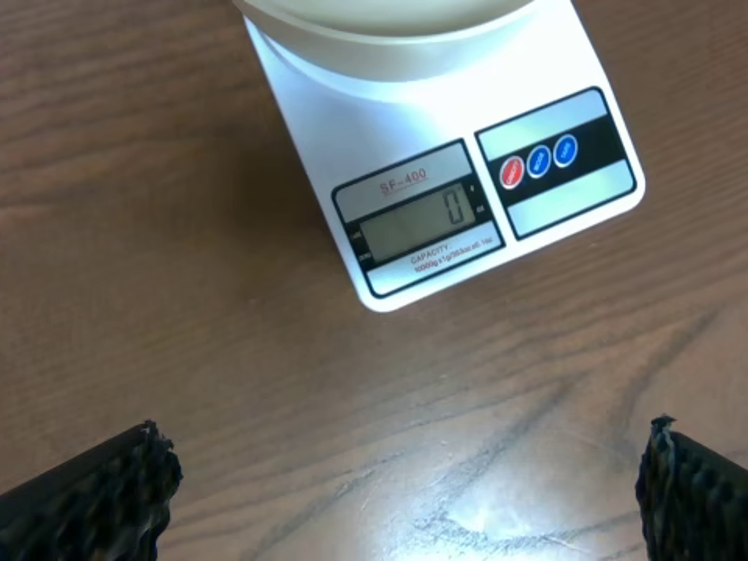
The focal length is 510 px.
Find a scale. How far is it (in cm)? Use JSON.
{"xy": [471, 162], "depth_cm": 23.7}
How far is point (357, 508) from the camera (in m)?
0.238
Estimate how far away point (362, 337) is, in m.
0.246
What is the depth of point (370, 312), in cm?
24.7
